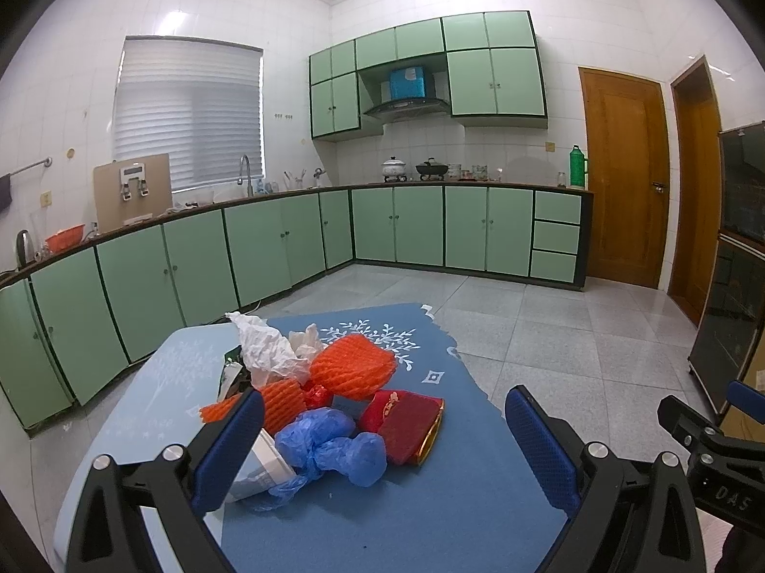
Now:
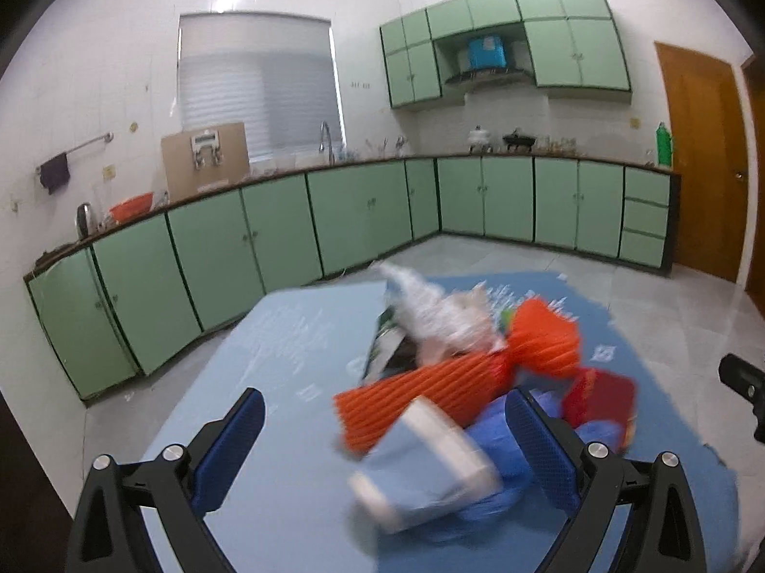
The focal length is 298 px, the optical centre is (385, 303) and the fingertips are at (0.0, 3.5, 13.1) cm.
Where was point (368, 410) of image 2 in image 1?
[218, 419]
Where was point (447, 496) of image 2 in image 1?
[252, 475]
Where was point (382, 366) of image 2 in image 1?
[227, 389]
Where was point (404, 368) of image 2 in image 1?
[243, 390]
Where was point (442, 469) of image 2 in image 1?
[250, 458]
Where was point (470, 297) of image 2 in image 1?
[303, 336]
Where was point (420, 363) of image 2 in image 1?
[253, 386]
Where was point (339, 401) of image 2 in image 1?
[202, 413]
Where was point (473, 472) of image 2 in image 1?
[269, 461]
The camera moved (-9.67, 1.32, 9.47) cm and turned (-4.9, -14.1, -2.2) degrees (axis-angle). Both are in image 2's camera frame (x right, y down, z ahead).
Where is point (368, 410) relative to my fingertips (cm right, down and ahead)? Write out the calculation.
In image 1: (218, 419)
Lens distortion: too large to triangulate
Depth by eye ≈ 20.9 cm
Right of the camera ≈ -1.3 cm
Down from the camera ≈ 7.9 cm
Offset = (right, down, depth) - fingertips = (-1.3, 7.9, 20.9) - (0.0, 3.5, 13.1) = (-1.3, 4.4, 7.8) cm
If I closed now, would that point be between the fingertips? no
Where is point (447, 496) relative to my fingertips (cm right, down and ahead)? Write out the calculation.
In image 1: (252, 475)
Lens distortion: too large to triangulate
Depth by eye ≈ 13.6 cm
Right of the camera ≈ 3.4 cm
Down from the camera ≈ 10.6 cm
Offset = (right, down, depth) - fingertips = (3.4, 10.6, 13.6) - (0.0, 3.5, 13.1) = (3.4, 7.1, 0.5) cm
If I closed now, would that point be between the fingertips? no
